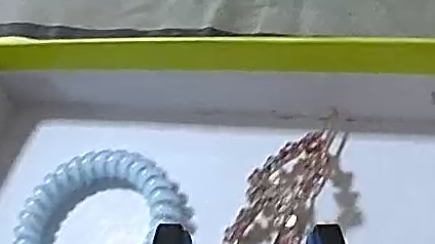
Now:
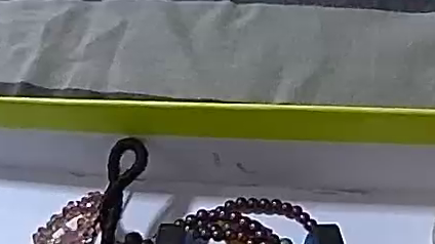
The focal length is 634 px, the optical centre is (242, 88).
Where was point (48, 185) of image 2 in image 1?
[253, 128]
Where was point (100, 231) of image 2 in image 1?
[323, 171]
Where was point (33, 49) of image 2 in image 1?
out of view
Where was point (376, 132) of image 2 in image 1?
out of view
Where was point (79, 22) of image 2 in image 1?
out of view
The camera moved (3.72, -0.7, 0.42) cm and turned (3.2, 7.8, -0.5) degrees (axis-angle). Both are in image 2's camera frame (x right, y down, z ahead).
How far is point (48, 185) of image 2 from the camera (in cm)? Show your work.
In image 1: (253, 128)
Lens distortion: too large to triangulate
Depth ≈ 18.7 cm
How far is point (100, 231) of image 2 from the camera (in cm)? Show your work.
In image 1: (323, 171)
Lens distortion: too large to triangulate
Depth ≈ 16.3 cm
